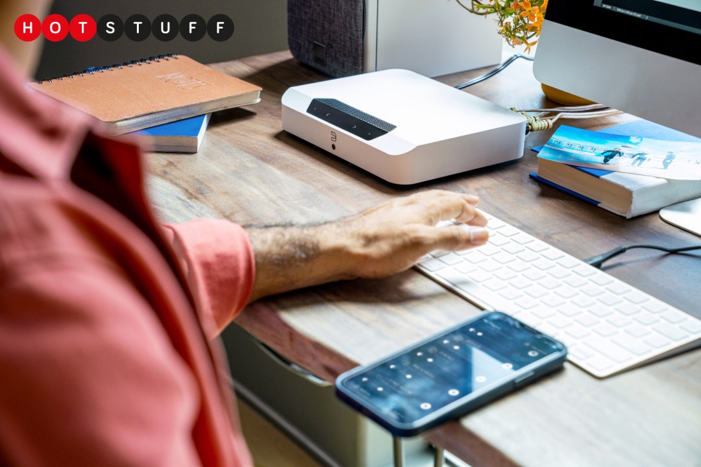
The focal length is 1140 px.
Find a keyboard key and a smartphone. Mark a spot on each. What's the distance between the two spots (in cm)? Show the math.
Keyboard key: pixel (608, 349), depth ~ 77.7 cm
Smartphone: pixel (449, 372), depth ~ 74.9 cm
Difference across the image ~ 11.2 cm
Depth difference = 77.7 - 74.9 = 2.8 cm
Total distance = sqrt(difference across the image**2 + depth difference**2) = sqrt(11.2**2 + 2.8**2) = 11.5 cm
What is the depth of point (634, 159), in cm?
99.0
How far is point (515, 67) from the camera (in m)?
1.360
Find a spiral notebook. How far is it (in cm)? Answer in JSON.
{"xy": [149, 93], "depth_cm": 112.9}
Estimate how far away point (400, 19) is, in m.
1.276
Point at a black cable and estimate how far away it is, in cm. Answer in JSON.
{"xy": [493, 71], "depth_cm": 133.9}
